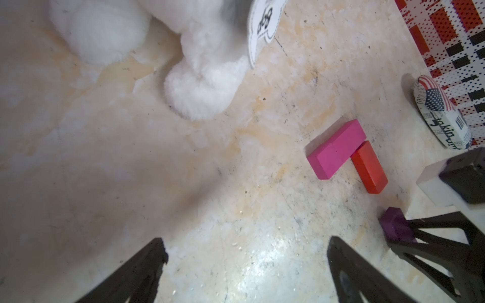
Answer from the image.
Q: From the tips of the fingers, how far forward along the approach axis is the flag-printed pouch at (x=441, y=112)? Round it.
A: 22 centimetres.
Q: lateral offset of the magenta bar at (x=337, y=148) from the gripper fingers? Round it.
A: Around 11 centimetres right.
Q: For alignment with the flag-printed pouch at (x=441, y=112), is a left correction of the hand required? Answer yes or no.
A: no
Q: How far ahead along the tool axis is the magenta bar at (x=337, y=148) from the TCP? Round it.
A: Roughly 12 centimetres ahead of the tips.
